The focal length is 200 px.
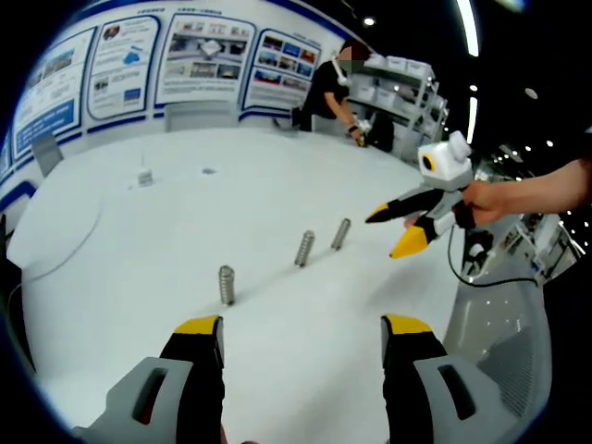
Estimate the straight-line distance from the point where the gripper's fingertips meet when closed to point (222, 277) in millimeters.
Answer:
91

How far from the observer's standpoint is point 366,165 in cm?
90.5

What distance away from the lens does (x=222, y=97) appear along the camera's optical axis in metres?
1.658

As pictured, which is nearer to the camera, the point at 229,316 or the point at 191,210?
the point at 229,316

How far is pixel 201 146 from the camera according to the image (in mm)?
598

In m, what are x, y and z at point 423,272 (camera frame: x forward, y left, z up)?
(0.323, -0.243, -0.091)

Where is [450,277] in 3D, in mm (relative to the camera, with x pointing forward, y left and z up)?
(329, -332, -112)

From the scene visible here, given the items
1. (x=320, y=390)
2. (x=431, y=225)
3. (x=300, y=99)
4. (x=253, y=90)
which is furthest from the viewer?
(x=300, y=99)

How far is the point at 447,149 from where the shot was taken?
192 millimetres

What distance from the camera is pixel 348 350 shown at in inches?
7.21

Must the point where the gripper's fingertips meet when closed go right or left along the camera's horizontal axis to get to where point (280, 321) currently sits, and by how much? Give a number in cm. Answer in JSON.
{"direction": "left", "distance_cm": 2.4}

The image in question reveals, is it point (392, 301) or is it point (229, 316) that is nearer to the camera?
point (229, 316)

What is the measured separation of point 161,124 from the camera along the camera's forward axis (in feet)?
4.589

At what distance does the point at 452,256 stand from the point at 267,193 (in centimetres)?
50.0

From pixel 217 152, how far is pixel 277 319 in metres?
0.568

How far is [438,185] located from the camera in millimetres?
225

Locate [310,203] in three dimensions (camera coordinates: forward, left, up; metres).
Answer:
(0.426, -0.024, 0.049)

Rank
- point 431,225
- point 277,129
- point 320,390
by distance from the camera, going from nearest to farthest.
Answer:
point 320,390, point 431,225, point 277,129

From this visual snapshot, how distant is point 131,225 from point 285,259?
10.52 inches

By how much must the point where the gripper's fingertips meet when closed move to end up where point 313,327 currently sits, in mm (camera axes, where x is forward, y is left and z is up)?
(85, -12, -56)

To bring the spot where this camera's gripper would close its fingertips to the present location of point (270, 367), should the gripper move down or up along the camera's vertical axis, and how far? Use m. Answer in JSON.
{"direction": "down", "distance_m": 0.078}

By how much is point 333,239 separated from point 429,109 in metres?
2.905

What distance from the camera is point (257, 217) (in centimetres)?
34.2

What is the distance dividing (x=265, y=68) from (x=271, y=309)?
244.1cm

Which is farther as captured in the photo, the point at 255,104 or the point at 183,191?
the point at 255,104

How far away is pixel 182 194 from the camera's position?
1.122 ft

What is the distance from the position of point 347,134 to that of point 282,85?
1.188 m
